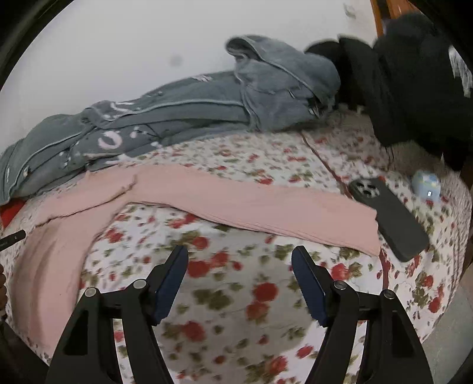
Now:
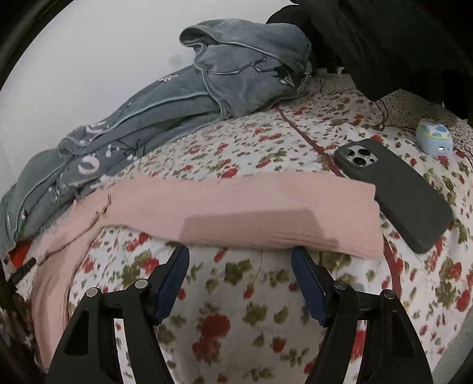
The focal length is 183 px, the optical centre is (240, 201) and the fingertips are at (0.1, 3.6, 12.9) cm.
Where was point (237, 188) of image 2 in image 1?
[277, 195]
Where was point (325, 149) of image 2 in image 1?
[341, 178]
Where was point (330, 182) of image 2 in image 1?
[348, 202]
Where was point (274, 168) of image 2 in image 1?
[304, 185]
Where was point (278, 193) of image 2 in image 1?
[313, 205]
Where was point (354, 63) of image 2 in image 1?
[378, 117]
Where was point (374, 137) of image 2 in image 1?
[379, 177]
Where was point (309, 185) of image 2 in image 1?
[333, 202]
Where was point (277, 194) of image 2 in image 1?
[312, 206]
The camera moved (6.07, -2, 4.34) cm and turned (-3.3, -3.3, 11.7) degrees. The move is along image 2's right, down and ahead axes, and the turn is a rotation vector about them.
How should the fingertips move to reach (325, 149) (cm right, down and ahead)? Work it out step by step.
In image 1: (341, 178)
Lens distortion: too large to triangulate
Estimated depth ≈ 20.6 cm
Right of the camera ≈ 10.7 cm
Down from the camera ≈ -6.6 cm
Offset = (right, down, depth) − fingertips = (10.7, -6.6, 20.6) − (0.1, 3.6, 12.9) = (10.6, -10.2, 7.7) cm
Would the fingertips close on that exact spot? no
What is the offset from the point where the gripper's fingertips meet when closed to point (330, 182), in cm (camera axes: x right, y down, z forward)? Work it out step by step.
In image 1: (348, 202)
Lens distortion: too large to triangulate
Estimated depth ≈ 14.1 cm
Right of the camera ≈ 7.7 cm
Down from the camera ≈ -1.6 cm
Offset = (right, down, depth) − fingertips = (7.7, -1.6, 14.1) − (0.1, 3.6, 12.9) = (7.6, -5.2, 1.2) cm
Would the fingertips close on that exact spot? no
